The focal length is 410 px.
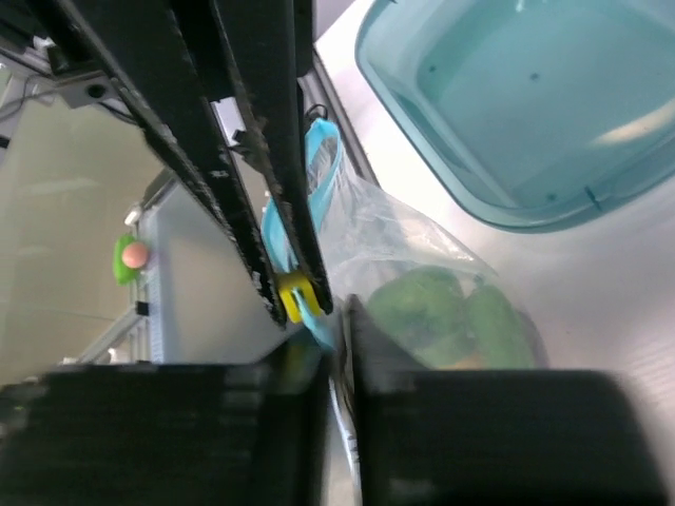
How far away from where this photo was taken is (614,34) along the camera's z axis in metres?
0.38

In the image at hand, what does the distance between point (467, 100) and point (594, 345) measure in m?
0.29

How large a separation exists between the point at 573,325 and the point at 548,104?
0.22m

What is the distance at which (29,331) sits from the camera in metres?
1.57

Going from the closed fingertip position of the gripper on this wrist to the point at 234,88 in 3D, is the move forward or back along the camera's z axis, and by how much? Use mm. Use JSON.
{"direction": "back", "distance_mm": 65}

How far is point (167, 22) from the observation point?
0.08m

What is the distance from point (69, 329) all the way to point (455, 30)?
1.78 m

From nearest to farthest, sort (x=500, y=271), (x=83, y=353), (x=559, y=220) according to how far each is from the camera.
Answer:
1. (x=559, y=220)
2. (x=500, y=271)
3. (x=83, y=353)

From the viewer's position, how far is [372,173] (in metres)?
0.53

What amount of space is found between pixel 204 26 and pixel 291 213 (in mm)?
42

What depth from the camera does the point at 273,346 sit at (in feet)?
1.81

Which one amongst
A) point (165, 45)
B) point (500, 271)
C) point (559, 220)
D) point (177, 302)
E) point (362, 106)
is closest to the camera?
point (165, 45)

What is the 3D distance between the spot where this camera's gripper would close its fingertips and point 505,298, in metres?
0.27

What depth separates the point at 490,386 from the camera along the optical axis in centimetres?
3.3

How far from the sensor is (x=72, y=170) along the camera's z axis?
1506 mm

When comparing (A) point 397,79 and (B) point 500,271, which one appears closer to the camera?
(B) point 500,271

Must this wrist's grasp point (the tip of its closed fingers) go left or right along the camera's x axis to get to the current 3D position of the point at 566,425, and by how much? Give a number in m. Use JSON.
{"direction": "right", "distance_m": 0.018}

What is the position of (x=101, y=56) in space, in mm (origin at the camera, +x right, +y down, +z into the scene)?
(-46, -38, 78)

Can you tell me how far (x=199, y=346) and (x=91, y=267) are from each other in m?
1.24

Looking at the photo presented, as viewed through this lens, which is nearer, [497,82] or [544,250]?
[544,250]

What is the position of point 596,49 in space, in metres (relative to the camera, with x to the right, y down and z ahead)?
(0.240, -0.196, 0.386)

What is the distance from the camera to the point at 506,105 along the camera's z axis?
1.413ft

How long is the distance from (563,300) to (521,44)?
28.1 centimetres

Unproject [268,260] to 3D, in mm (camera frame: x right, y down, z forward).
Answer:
(-18, 1, 101)

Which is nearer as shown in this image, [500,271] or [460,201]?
[460,201]

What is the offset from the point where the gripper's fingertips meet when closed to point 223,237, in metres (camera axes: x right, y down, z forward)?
(-0.204, -0.048, 0.561)

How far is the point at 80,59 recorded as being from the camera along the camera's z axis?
0.384 feet
